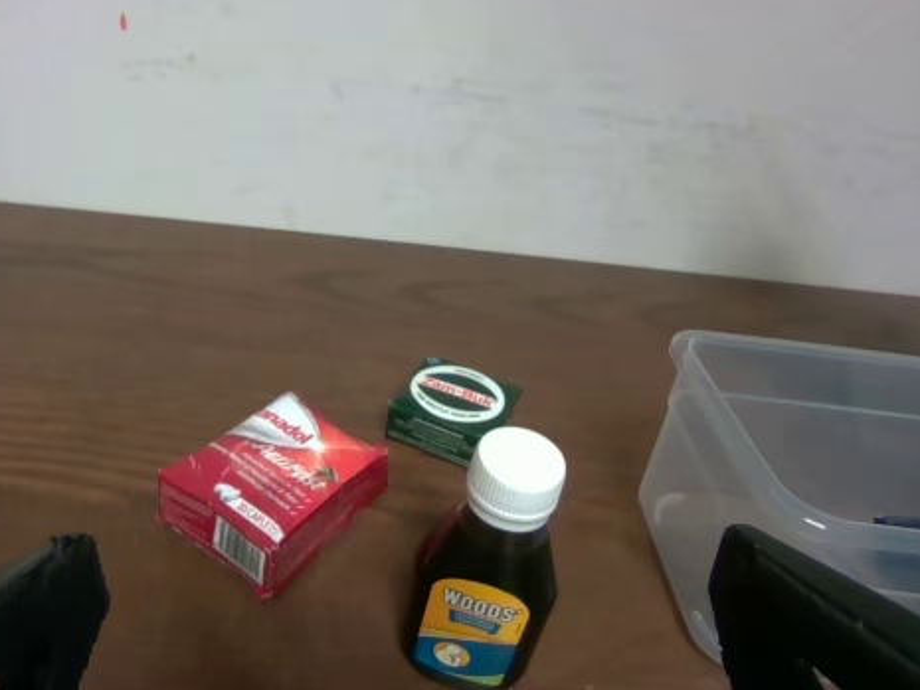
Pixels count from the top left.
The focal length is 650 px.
Query: the move, not forward, that aims the claw at the dark bottle @ [481, 600]?
Result: 3.1 cm to the right / 10.8 cm down
Query: How far are the gripper fingertips from the white cap @ [517, 469]?
Result: 11.6 cm
Query: Give the lateral move that would center the gripper on the red box @ [262, 495].
Result: 5.7 cm to the left
Query: How much does the wrist need to advance for the fingertips to be even with the dark bottle @ [481, 600]?
Result: 8.9 cm
